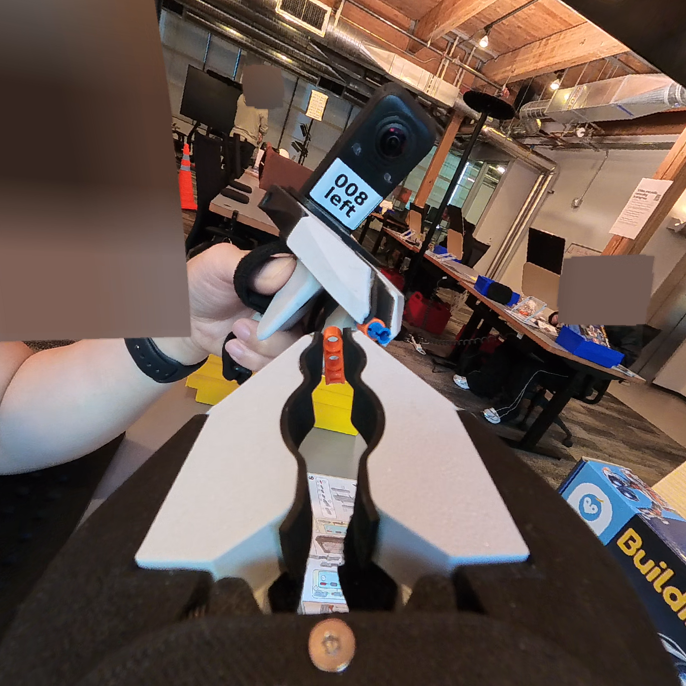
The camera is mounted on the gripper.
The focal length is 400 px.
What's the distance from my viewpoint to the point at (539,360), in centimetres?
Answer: The point at (539,360) sits about 243 centimeters away.
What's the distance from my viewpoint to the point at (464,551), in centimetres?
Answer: The point at (464,551) sits about 6 centimeters away.
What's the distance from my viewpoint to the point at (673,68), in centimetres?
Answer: The point at (673,68) sits about 269 centimeters away.
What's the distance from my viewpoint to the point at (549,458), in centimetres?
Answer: The point at (549,458) sits about 259 centimeters away.
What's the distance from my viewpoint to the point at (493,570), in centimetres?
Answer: The point at (493,570) sits about 6 centimeters away.
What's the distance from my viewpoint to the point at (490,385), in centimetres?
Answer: The point at (490,385) sits about 299 centimeters away.
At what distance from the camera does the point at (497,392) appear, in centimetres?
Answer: That's 302 centimeters.
